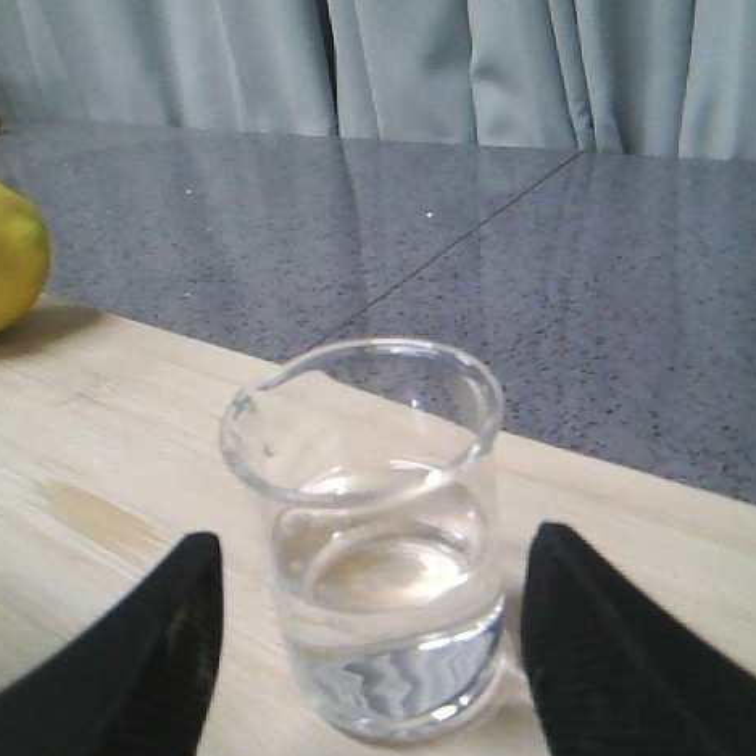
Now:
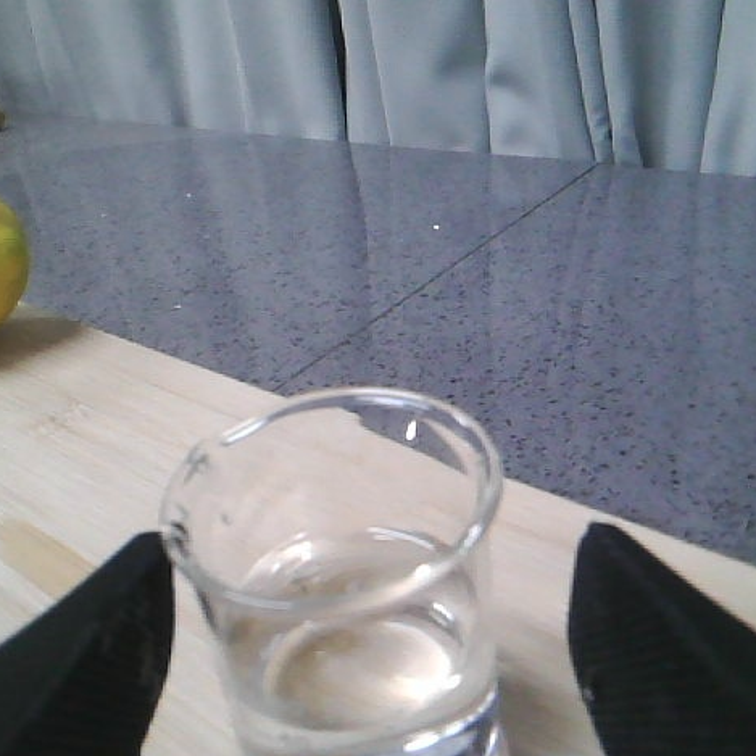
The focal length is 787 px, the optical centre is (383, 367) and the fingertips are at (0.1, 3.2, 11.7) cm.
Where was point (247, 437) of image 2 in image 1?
[283, 382]
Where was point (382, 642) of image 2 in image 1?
[400, 559]
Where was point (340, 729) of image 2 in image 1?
[372, 615]
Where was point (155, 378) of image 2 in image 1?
[175, 356]
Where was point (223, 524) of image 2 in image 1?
[267, 454]
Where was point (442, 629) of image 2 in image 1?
[452, 547]
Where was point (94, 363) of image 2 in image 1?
[116, 345]
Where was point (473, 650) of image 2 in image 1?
[480, 558]
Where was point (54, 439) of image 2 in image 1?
[86, 412]
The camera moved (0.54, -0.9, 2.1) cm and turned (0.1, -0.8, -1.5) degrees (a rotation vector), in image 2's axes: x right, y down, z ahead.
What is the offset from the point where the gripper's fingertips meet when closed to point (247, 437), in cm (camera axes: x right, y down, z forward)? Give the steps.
Match in image 1: (283, 382)
Lens distortion: small
Corrected for the turn = (283, 382) rotated by (-0.1, 0.8, 1.5) degrees = (294, 381)
Parallax in y = 381 - 437 = -56 px
Pixels from centre = 381 - 367 = 14 px
Depth = (focal length * move down - pixels from centre * move ahead) / parallax = (787 * (-0.9) - 14 * 2.1) / (-56) = (-708.3 - 29.4) / (-56) = -737.7 / (-56) = 13.2 cm
Right of the camera = (x - centre x) * depth / focal length = (247 - 383) * 13.2 / 787 = -2.3 cm
Down from the camera = (y - centre y) * depth / focal length = (437 - 367) * 13.2 / 787 = 1.2 cm
Offset = (right, down, depth) - fingertips = (-2.3, 1.2, 13.2) - (0.1, 3.2, 11.7) = (-2.4, -2.0, 1.5) cm
Would closing now pinch that exact spot? no
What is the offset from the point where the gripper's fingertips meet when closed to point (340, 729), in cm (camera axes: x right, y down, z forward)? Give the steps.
Match in image 1: (372, 615)
Lens distortion: small
Corrected for the turn = (372, 615) rotated by (-0.1, 0.8, 1.5) degrees = (376, 616)
Parallax in y = 616 - 729 = -113 px
Pixels from centre = 616 - 367 = 249 px
Depth = (focal length * move down - pixels from centre * move ahead) / parallax = (787 * (-0.9) - 249 * 2.1) / (-113) = (-708.3 - 522.9) / (-113) = -1231.2 / (-113) = 10.9 cm
Right of the camera = (x - centre x) * depth / focal length = (340 - 383) * 10.9 / 787 = -0.6 cm
Down from the camera = (y - centre y) * depth / focal length = (729 - 367) * 10.9 / 787 = 5.0 cm
Offset = (right, down, depth) - fingertips = (-0.6, 5.0, 10.9) - (0.1, 3.2, 11.7) = (-0.7, 1.8, -0.8) cm
Would closing now pinch that exact spot? maybe
